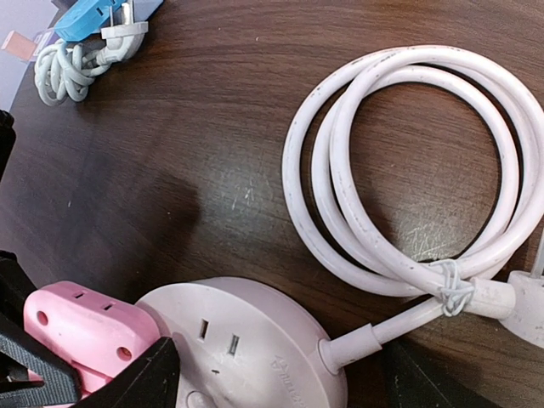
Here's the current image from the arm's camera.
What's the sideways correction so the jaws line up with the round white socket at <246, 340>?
Just about 0.011 m to the left.
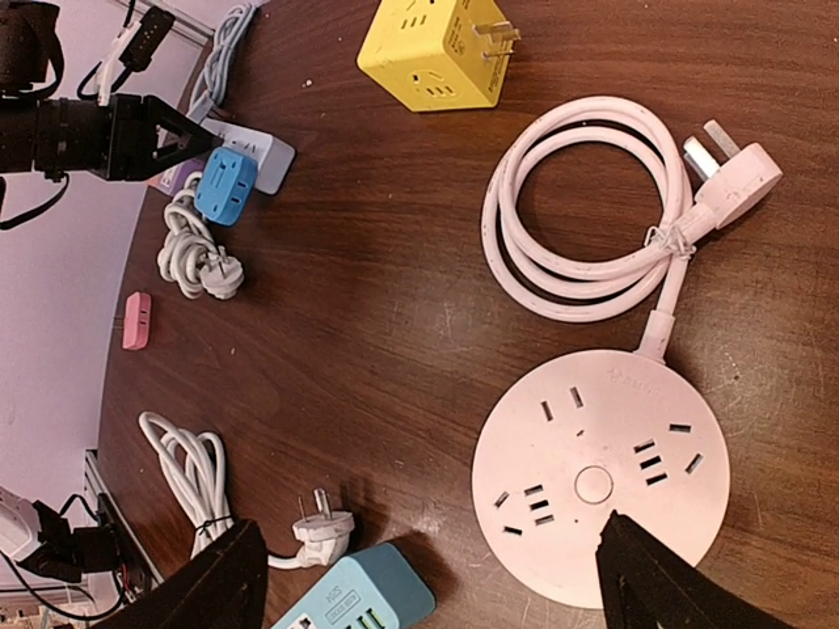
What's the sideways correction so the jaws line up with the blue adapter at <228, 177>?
Just about 0.151 m to the left.
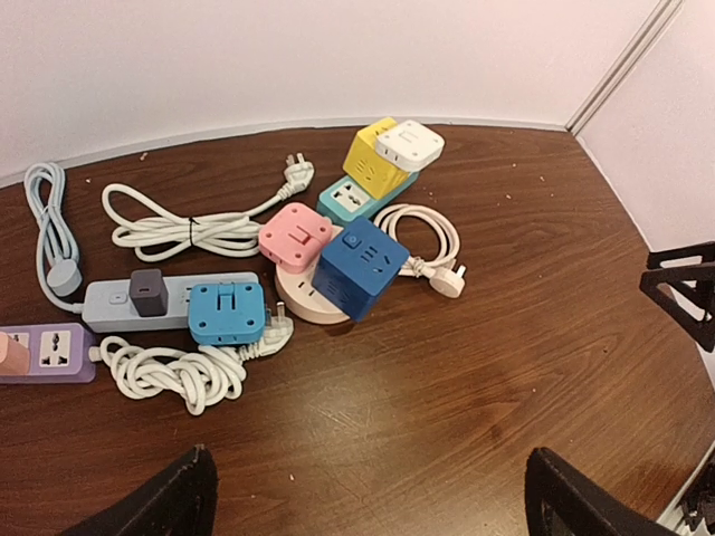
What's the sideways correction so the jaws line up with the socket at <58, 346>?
Just about 0.281 m to the left.
